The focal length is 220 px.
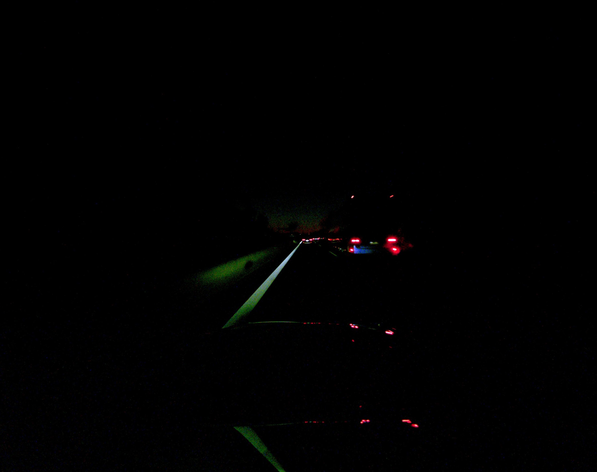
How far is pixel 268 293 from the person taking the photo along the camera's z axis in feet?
19.5

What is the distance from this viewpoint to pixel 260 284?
22.7ft

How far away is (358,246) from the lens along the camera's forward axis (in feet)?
38.9

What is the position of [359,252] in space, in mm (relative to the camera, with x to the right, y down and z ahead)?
(3037, 908, 11922)

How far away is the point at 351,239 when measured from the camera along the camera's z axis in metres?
13.2

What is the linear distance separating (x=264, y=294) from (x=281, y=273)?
127 inches

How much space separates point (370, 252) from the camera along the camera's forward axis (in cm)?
1188

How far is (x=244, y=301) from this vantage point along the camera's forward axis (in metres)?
5.10

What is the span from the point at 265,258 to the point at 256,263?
103 inches

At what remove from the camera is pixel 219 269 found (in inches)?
265

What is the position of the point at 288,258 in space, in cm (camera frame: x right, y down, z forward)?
(-97, 160, 1527)

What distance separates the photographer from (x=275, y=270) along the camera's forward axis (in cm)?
982

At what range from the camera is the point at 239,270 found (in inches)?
331

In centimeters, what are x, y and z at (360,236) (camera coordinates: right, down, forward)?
(306, 9, 1188)
